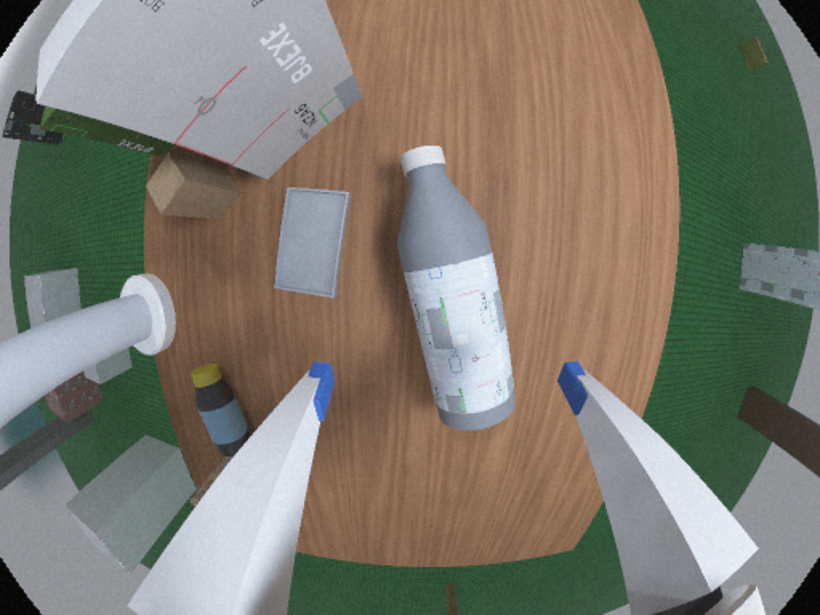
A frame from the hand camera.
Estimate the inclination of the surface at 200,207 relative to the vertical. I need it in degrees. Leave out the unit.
0
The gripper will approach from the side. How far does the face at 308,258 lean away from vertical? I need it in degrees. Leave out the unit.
90
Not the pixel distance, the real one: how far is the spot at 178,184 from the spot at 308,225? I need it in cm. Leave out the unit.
11.0
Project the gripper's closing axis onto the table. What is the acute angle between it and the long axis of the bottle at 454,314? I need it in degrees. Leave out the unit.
76
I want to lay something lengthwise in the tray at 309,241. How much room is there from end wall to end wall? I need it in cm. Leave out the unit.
8.0
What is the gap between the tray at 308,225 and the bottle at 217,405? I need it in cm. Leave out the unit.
10.2
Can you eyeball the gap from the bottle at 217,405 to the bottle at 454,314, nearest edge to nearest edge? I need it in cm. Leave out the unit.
19.1
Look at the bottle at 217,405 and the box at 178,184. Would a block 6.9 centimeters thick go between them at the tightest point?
Yes.
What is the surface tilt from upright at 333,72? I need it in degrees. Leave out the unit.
0
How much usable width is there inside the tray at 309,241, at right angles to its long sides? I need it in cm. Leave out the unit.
4.9
